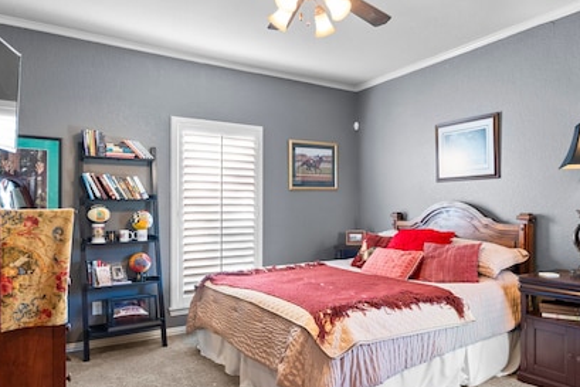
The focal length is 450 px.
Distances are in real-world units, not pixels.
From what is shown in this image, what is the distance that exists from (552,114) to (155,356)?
392 cm

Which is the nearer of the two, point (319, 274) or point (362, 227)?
point (319, 274)

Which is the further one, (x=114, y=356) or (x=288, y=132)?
(x=288, y=132)

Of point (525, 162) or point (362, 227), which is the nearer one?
point (525, 162)

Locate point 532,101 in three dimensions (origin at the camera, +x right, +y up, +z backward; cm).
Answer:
(207, 79, -367)

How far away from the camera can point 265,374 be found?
2.91 metres

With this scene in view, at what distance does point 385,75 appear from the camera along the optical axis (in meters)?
5.34

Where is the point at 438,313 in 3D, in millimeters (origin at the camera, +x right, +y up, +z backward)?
(952, -770, -2757)

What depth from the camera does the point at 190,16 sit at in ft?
12.6

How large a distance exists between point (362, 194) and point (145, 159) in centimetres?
268

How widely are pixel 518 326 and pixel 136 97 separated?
397 centimetres

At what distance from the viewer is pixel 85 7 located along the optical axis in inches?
149

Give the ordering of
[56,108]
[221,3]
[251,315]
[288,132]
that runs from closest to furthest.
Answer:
[251,315]
[221,3]
[56,108]
[288,132]

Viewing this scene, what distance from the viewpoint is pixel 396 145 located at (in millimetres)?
5198

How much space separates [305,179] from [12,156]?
284 cm

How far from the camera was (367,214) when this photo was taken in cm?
562

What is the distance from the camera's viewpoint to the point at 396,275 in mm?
3626

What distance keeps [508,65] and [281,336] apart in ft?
10.1

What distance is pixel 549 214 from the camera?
11.4 ft

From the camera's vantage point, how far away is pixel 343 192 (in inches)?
225

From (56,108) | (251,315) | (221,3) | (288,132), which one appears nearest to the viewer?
(251,315)

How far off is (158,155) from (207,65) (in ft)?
3.60

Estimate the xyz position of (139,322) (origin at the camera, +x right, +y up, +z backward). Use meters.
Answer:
(-1.35, -1.19, -4.26)
